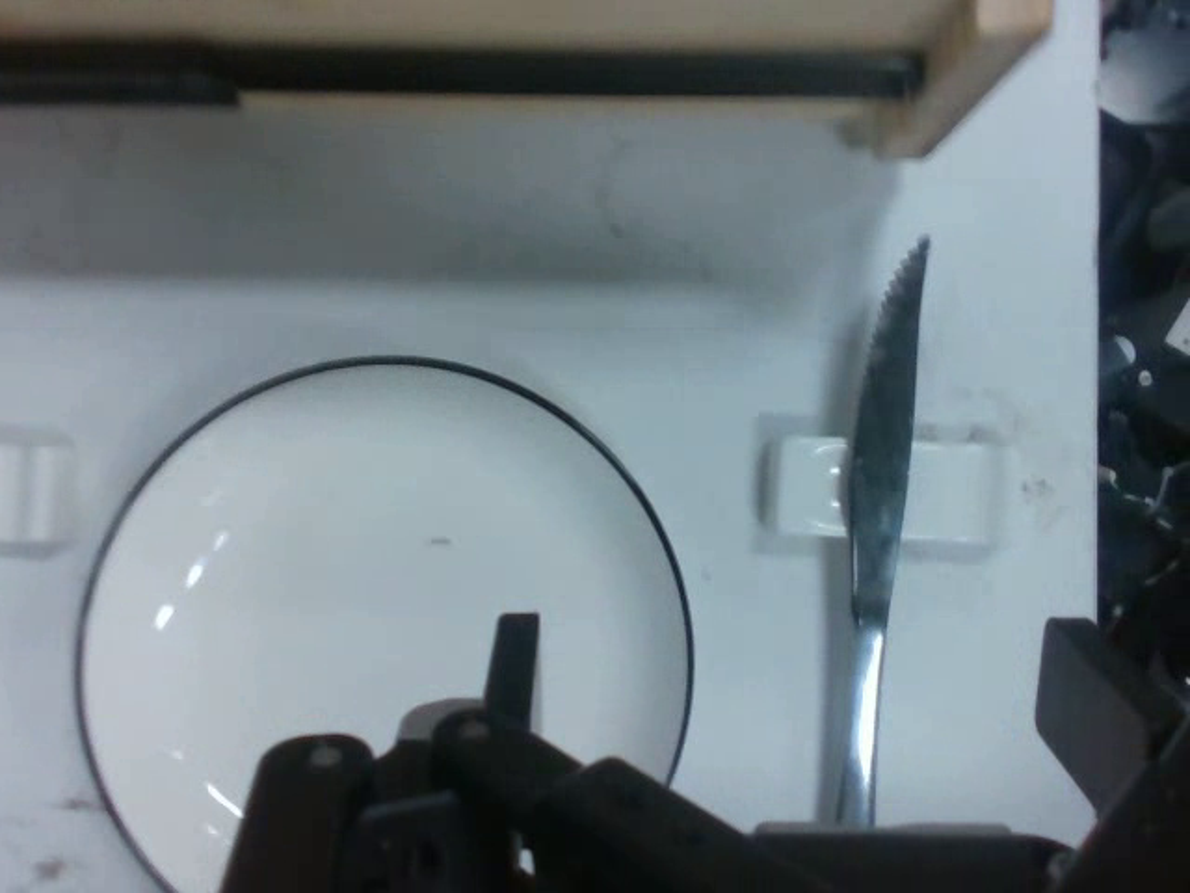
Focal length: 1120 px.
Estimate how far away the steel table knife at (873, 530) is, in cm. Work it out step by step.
Real span ≈ 1.5 cm
Edge pixels: (848, 529), (900, 533)
Span in the image = sqrt((900 - 848)^2 + (533 - 529)^2) = 52 px
Depth = focal length * real span / span in the image = 1120 * 1.5 / 52 = 32.3 cm
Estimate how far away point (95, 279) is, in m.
0.355
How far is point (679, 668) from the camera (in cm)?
32.7
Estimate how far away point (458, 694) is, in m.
0.348
